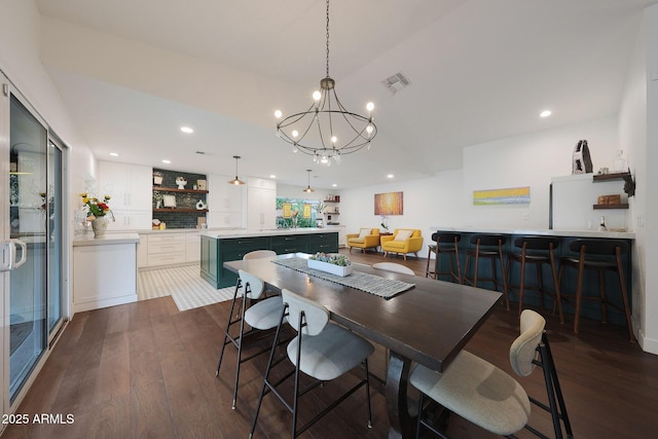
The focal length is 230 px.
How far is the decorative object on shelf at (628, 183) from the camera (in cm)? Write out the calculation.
Edge pixels: (628, 169), (629, 197)
True size ≈ 29.1 cm
Apparent size = √((629 − 628)² + (197 − 169)²) = 28 px
Distance = focal length × true size / apparent size = 230 × 29.1 / 28 = 239.0 cm
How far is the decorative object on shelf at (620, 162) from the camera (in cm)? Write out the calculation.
Edge pixels: (620, 149), (619, 172)
True size ≈ 27.1 cm
Apparent size = √((620 − 619)² + (172 − 149)²) = 23 px
Distance = focal length × true size / apparent size = 230 × 27.1 / 23 = 271.0 cm
